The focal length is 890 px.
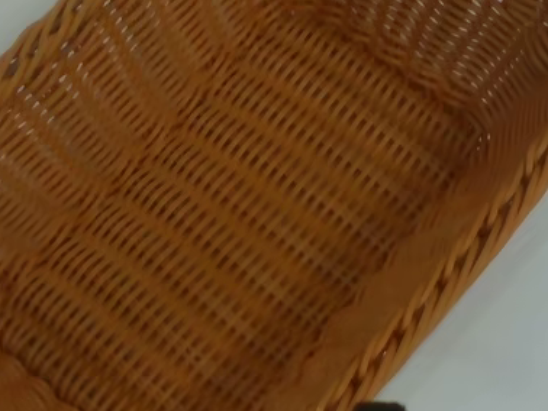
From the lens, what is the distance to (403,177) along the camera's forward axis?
43.3 cm

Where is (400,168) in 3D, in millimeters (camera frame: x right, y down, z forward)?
(62, -18, 435)

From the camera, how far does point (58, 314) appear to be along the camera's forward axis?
16.26 inches

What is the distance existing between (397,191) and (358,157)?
27mm

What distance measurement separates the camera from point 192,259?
1.383ft

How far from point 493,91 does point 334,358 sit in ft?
0.516

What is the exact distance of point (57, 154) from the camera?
409mm

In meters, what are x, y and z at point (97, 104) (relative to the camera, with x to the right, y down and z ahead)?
(-0.081, -0.046, 0.414)

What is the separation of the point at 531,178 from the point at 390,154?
0.105 meters

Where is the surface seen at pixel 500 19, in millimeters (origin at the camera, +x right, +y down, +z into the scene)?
(101, -82, 402)

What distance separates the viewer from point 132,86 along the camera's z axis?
16.73 inches

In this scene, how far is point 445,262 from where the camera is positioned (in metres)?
0.348

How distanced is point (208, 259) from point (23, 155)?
0.311ft

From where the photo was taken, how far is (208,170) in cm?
44.1

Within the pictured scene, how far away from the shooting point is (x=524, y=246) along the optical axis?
1.412 ft

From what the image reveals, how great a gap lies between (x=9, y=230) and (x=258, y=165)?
0.121 metres

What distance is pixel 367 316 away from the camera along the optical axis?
0.364 metres

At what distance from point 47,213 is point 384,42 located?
0.186 meters
